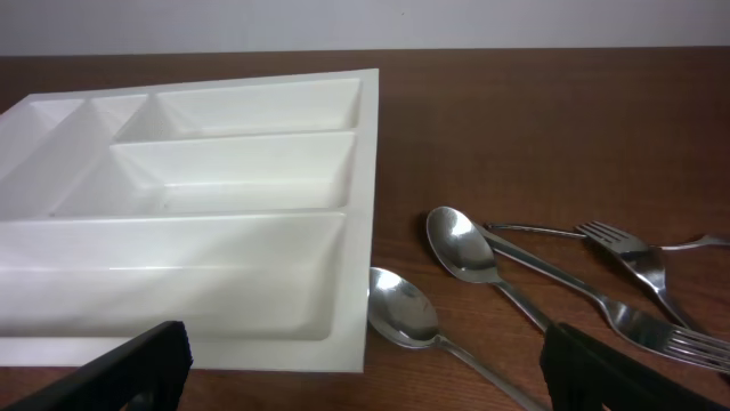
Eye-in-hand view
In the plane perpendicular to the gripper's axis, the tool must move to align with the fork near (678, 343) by 8 in right and 4 in down.
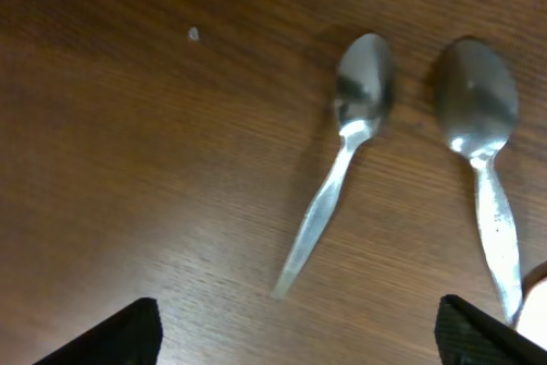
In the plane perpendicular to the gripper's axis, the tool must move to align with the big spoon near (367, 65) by 1 in right and 2 in up.
